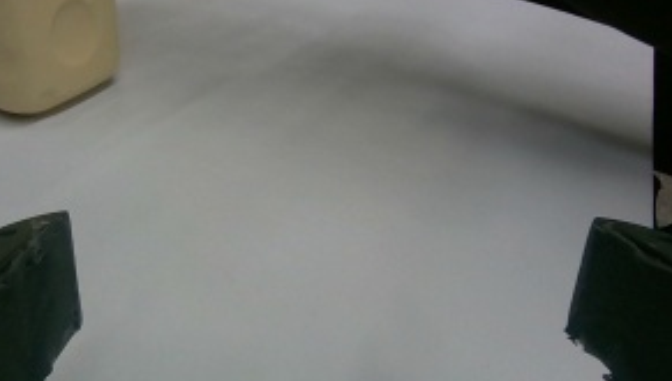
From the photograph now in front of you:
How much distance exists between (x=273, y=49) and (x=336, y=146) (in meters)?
0.123

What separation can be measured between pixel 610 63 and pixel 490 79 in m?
0.140

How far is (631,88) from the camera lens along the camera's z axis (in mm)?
427

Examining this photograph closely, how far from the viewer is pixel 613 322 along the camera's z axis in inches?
3.24

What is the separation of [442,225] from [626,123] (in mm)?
205

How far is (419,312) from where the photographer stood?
0.206 metres

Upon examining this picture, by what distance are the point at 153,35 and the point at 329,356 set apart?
27.8cm

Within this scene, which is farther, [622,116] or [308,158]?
[622,116]

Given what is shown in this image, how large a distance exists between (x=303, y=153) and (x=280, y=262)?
0.271ft

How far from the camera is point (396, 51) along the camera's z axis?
40.4 cm

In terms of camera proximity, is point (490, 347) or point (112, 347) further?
point (490, 347)

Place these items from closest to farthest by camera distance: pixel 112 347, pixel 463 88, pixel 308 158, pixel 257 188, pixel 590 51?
pixel 112 347
pixel 257 188
pixel 308 158
pixel 463 88
pixel 590 51

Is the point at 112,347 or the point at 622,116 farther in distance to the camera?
the point at 622,116

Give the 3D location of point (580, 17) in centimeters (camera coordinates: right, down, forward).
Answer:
(24.7, -17.6, 55.1)

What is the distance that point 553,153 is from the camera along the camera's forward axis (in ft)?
1.070

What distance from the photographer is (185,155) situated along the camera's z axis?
25.6 centimetres

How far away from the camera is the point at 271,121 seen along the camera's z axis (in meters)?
0.296

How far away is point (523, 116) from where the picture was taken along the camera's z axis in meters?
0.357

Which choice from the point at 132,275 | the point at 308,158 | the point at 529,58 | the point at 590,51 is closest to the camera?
the point at 132,275

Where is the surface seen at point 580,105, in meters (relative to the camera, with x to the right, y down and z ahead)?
(0.175, -0.061, 0.388)

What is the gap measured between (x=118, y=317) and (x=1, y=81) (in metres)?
0.145

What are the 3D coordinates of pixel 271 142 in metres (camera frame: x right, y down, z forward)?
(-0.037, -0.027, 0.280)

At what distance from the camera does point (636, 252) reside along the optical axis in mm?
79
